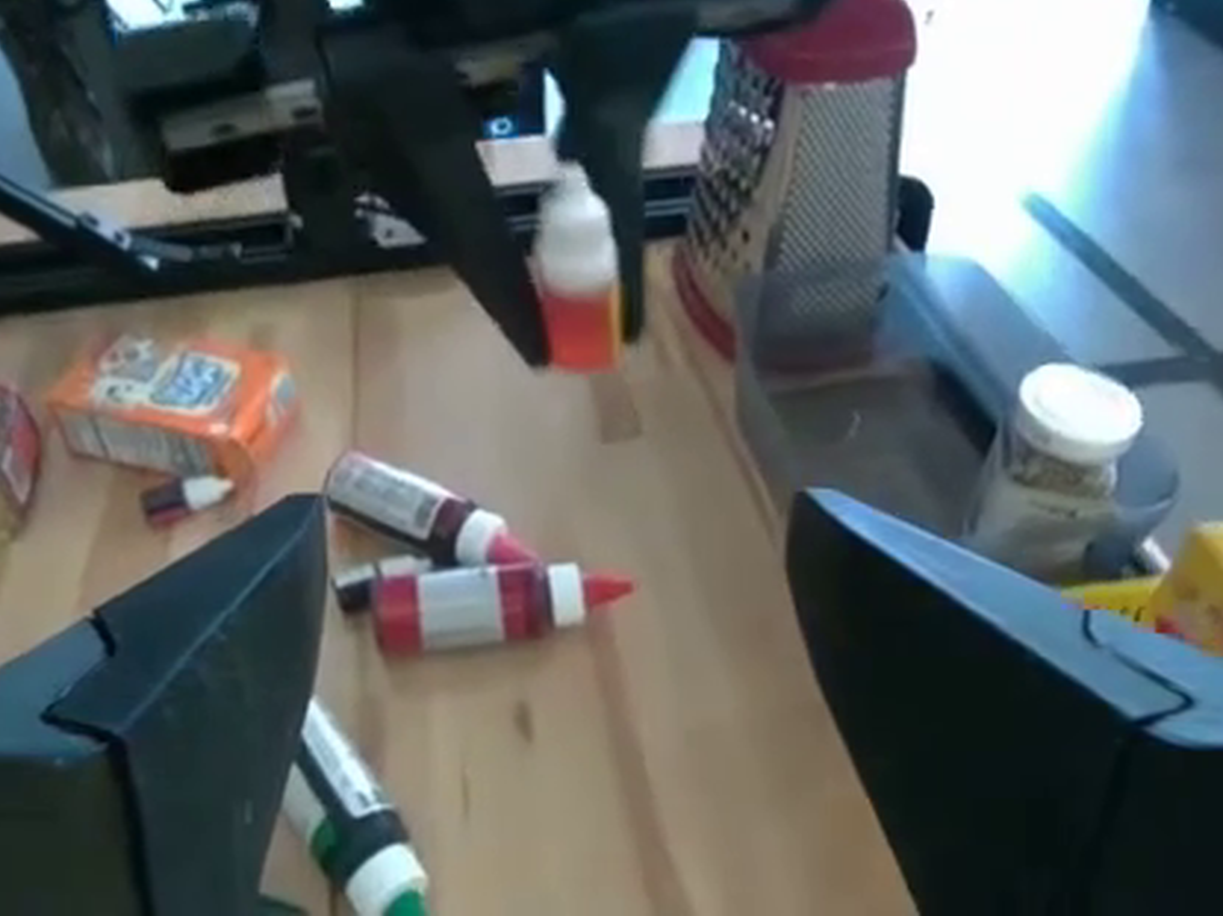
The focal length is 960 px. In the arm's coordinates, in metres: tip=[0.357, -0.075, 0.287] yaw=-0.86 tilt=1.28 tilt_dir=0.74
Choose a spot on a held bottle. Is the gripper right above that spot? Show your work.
Held bottle: pixel (576, 272)
Spot straight below the gripper: below the picture
Error right in the picture ≈ 0.006 m
Error up in the picture ≈ 0.106 m
Picture right, in the arm's axes = (cos(yaw), sin(yaw)) = (cos(-0.86), sin(-0.86)) = (0.652, -0.758)
Picture up, in the arm's axes = (-sin(yaw), cos(yaw)) = (0.758, 0.652)
Move = error right × picture right + error up × picture up = 0.006 × (0.652, -0.758) + 0.106 × (0.758, 0.652) = (0.084, 0.065) m
Target = tip + move = (0.357, -0.075) + (0.084, 0.065) = (0.441, -0.010) m
Distance to move = √(0.084² + 0.065²) = 0.106 m
Lined up (within 0.02 m)? 0.106 ≥ 0.02, so no
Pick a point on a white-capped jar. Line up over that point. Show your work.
White-capped jar: pixel (1062, 449)
Spot straight below the gripper: below the picture
Error right in the picture ≈ 0.199 m
Error up in the picture ≈ 0.206 m
Picture right, in the arm's axes = (cos(yaw), sin(yaw)) = (cos(-0.86), sin(-0.86)) = (0.652, -0.758)
Picture up, in the arm's axes = (-sin(yaw), cos(yaw)) = (0.758, 0.652)
Move = error right × picture right + error up × picture up = 0.199 × (0.652, -0.758) + 0.206 × (0.758, 0.652) = (0.286, -0.017) m
Target = tip + move = (0.357, -0.075) + (0.286, -0.017) = (0.643, -0.092) m
Distance to move = √(0.286² + (-0.017)²) = 0.287 m
Lined up before the move (within 0.02 m)? 0.287 ≥ 0.02, so no
